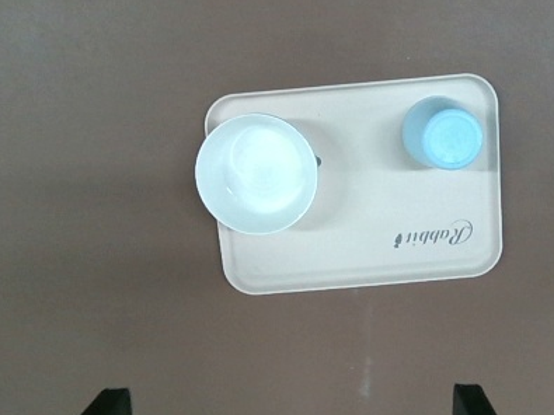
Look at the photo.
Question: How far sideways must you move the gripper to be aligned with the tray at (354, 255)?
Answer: 3.6 cm to the right

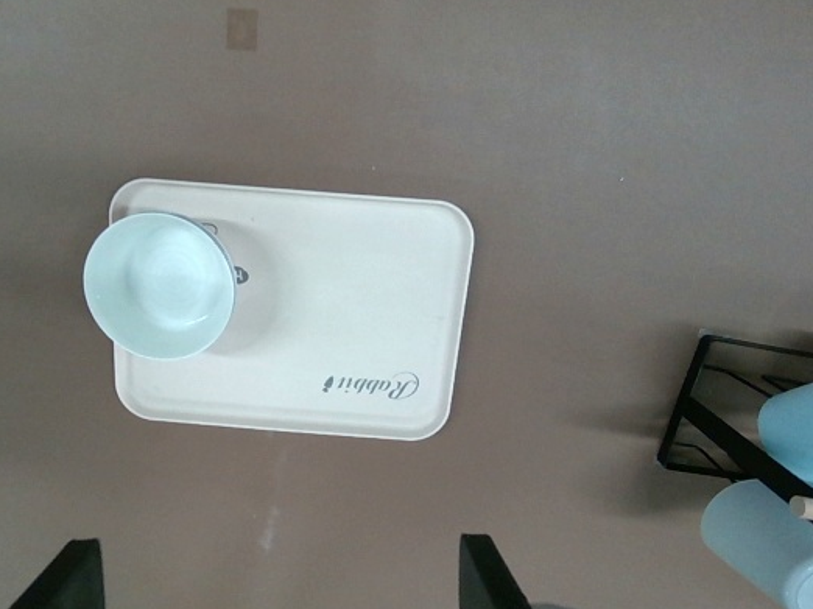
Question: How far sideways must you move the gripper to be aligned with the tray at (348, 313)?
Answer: 3.2 cm to the right

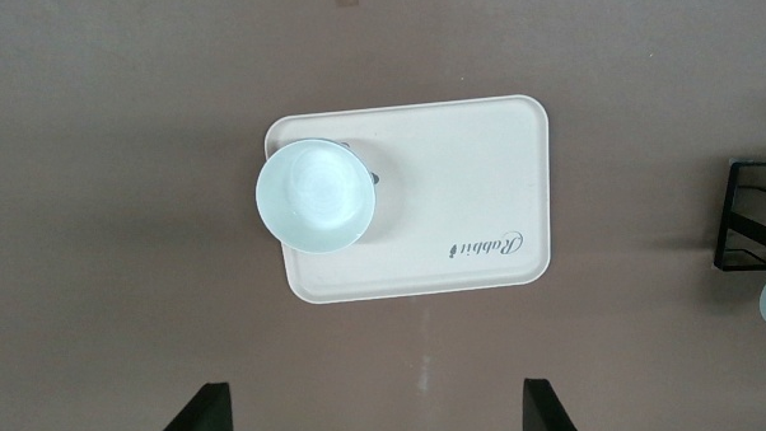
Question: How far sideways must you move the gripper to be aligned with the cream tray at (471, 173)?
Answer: 7.7 cm to the right

